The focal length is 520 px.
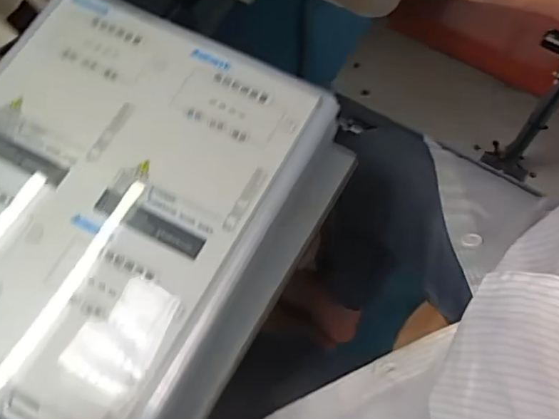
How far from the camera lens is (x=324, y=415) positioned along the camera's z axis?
0.499 meters

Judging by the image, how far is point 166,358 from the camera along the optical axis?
412 millimetres

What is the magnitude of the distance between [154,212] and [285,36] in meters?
0.740

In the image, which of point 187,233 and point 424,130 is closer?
point 187,233

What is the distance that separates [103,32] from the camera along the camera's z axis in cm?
51.1

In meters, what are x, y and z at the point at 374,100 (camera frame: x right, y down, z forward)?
(0.168, -0.193, 0.903)

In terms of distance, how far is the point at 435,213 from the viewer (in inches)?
23.56

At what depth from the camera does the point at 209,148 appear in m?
0.457

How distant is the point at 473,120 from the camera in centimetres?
86.8

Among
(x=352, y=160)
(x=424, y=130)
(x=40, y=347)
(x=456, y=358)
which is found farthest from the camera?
(x=424, y=130)

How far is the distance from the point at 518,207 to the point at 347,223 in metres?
0.219

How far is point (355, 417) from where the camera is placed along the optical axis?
1.585 ft

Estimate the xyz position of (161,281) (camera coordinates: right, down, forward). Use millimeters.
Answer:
(-92, 56, 421)

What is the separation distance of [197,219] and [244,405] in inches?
8.93

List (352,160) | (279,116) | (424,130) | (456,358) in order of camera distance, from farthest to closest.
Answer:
(424,130), (352,160), (279,116), (456,358)

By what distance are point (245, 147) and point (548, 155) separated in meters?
0.627

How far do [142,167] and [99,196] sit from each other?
4.3cm

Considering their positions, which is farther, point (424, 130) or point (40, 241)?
point (424, 130)

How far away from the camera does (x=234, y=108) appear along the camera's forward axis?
1.541ft

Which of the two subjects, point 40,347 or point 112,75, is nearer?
point 40,347

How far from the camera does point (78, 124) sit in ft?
1.576

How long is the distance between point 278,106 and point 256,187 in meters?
0.080

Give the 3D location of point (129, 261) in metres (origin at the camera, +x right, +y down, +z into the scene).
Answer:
(-0.119, 0.041, 0.431)
